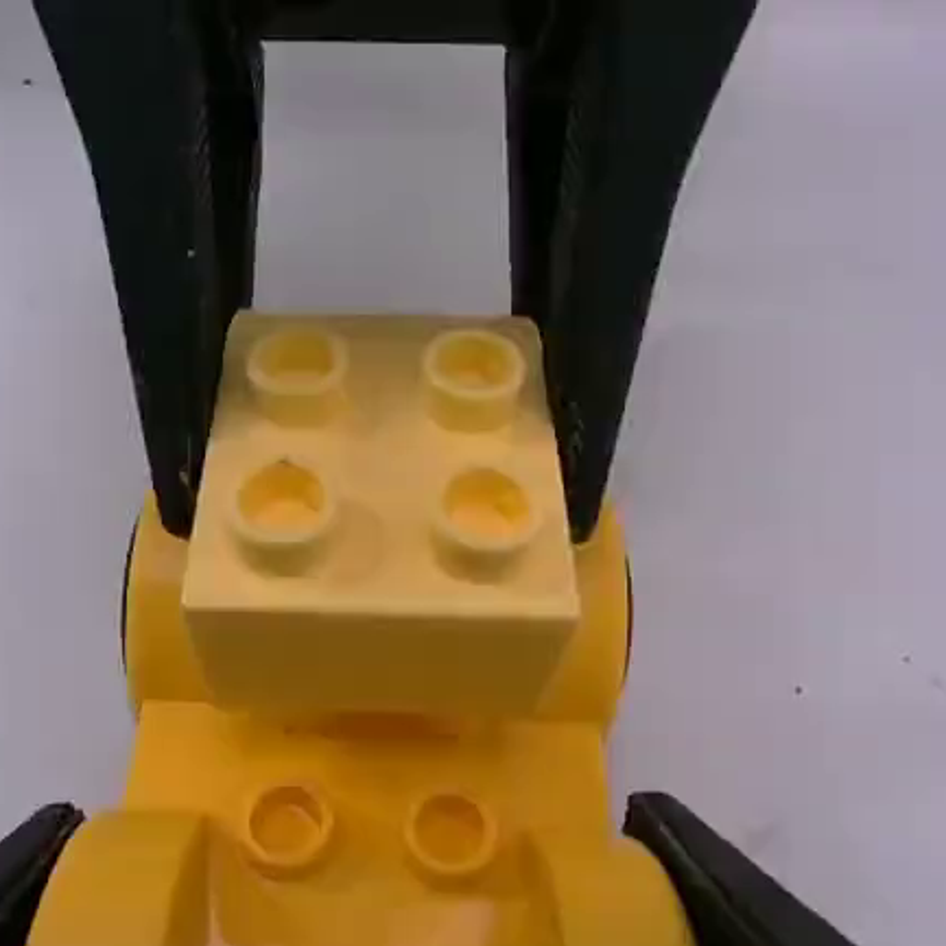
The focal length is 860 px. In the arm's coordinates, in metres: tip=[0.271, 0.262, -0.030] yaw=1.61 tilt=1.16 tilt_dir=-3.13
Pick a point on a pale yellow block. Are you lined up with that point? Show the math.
Pale yellow block: at (383, 505)
Where the gripper would land, going straight down: (362, 848)
Offset right in the picture ~ 0.001 m
Offset up in the picture ~ 0.015 m
Picture right, in the arm's axes = (cos(yaw), sin(yaw)) = (cos(1.61), sin(1.61)) = (-0.039, 0.999)
Picture up, in the arm's axes = (-sin(yaw), cos(yaw)) = (-0.999, -0.039)
Move = offset right * picture right + offset up * picture up = 0.001 * (-0.039, 0.999) + 0.015 * (-0.999, -0.039) = (-0.015, 0.000) m
New position = tip + move = (0.271, 0.262) + (-0.015, 0.000) = (0.256, 0.262) m
Length of the move = sqrt((-0.015)**2 + 0.000**2) = 0.015 m
Lined up (within 0.02 m)? 0.015 < 0.02, so yes
